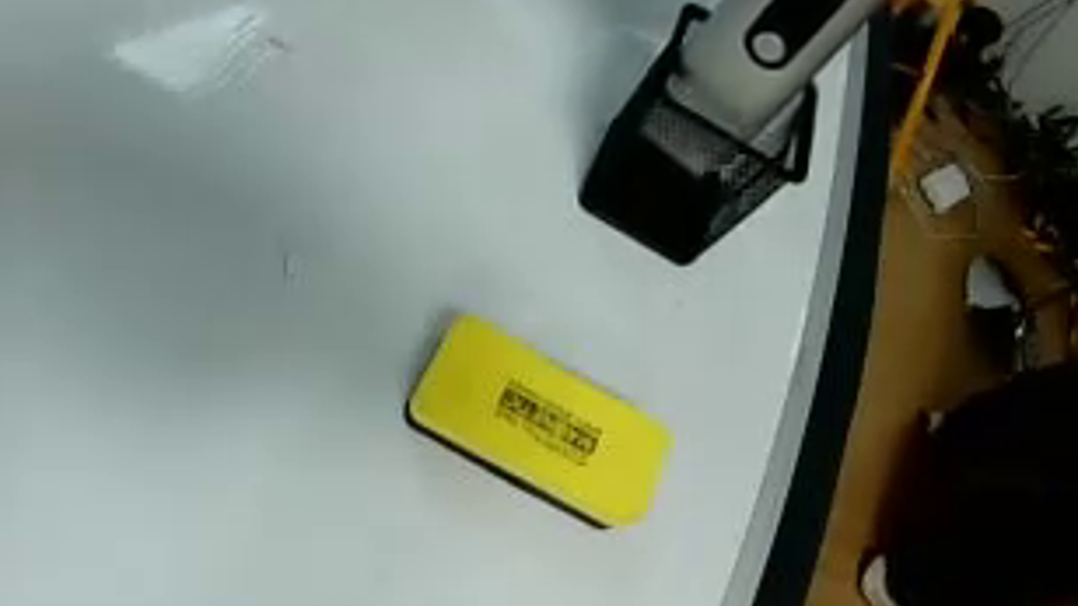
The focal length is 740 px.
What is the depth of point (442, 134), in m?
0.369
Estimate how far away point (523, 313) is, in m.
0.344
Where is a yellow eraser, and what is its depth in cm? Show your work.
Pixel: (488, 394)
Endpoints: (432, 364), (653, 485)
Apparent size = sqrt((653 - 432)^2 + (485 - 364)^2) = 252 px
True size: about 10.8 cm
Depth = focal length * true size / apparent size = 740 * 10.8 / 252 = 31.7 cm
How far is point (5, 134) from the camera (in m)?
0.310
